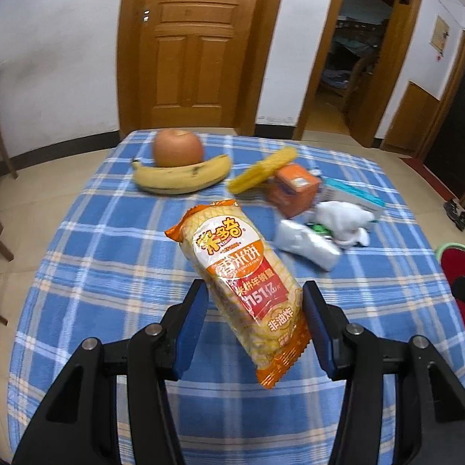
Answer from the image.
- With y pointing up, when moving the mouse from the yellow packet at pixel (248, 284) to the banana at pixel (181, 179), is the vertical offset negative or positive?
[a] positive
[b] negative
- [a] positive
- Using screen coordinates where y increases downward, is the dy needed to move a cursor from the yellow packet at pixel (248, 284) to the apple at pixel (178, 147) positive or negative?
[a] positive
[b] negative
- [b] negative
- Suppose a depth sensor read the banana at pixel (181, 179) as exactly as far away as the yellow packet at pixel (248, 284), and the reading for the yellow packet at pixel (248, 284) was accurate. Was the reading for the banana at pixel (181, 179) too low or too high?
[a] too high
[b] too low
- [b] too low
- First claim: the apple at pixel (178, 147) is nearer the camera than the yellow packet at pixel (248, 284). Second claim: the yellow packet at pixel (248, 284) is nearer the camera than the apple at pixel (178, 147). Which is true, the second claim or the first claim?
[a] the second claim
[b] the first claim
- [a] the second claim
